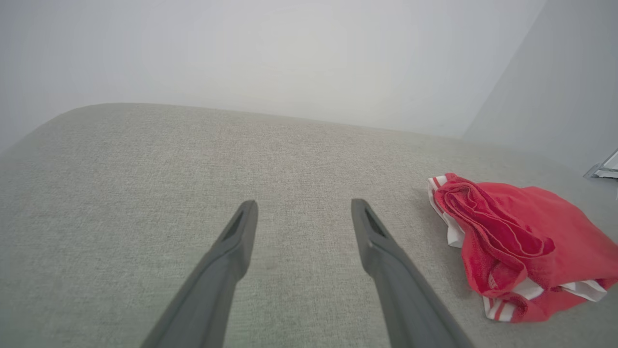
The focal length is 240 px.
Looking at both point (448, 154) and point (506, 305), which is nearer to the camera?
point (506, 305)

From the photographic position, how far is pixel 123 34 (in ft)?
1.580

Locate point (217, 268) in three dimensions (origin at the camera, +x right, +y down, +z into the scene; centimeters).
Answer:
(-2.7, 3.1, 7.1)

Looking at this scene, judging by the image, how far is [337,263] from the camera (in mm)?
200

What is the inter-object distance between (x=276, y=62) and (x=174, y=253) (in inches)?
19.31

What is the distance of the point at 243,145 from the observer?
0.316 m

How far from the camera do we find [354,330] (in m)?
0.166

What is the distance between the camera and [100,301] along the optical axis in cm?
15.0

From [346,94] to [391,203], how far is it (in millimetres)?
430

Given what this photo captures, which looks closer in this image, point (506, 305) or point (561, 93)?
point (506, 305)

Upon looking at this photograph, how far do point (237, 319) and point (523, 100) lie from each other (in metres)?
0.980

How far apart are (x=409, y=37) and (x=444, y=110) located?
26.5cm

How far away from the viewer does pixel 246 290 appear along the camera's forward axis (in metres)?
0.172

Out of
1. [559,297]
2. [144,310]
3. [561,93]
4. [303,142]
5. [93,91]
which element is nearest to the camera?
[144,310]

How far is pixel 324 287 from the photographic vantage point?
0.184 m

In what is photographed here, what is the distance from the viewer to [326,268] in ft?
0.641

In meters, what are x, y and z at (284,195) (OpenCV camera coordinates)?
(-0.025, 0.032, 0.251)

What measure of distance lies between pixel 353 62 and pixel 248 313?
0.575 metres

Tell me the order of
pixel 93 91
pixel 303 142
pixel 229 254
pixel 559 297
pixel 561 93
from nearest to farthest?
pixel 229 254 → pixel 559 297 → pixel 303 142 → pixel 93 91 → pixel 561 93

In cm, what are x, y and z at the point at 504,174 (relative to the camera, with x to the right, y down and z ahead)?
(33.0, 1.5, 38.8)

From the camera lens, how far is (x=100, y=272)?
163 millimetres

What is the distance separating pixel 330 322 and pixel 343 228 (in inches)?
3.25
